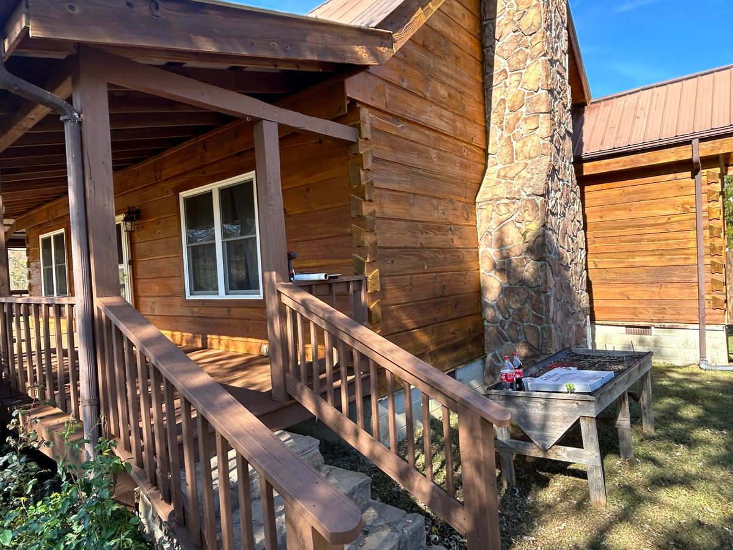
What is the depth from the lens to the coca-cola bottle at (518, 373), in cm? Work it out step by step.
Edge pixels: (515, 351), (520, 390)
True span parallel to the image plane: about 31.5 cm
Span in the image = sqrt((520 - 515)^2 + (390 - 351)^2) = 39 px
Focal length: about 480 px
Distance = focal length * true span / span in the image = 480 * 31.5 / 39 = 387.7 cm
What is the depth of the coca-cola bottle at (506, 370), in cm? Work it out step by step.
Edge pixels: (507, 354), (507, 390)
True span parallel to the image plane: about 27.6 cm
Span in the image = 390 - 354 = 36 px
Distance = focal length * true span / span in the image = 480 * 27.6 / 36 = 368.0 cm
